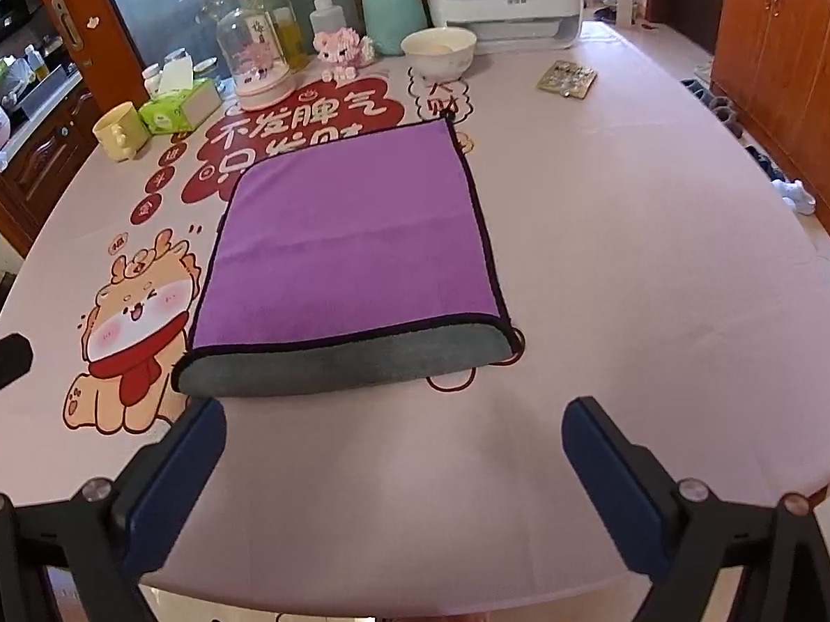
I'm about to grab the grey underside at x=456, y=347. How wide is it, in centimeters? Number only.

3.7

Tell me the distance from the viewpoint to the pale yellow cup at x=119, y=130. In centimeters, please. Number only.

61.2

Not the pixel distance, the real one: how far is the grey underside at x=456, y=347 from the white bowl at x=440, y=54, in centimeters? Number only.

43.4

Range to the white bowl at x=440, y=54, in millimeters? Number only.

547

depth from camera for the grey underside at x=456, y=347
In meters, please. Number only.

0.324

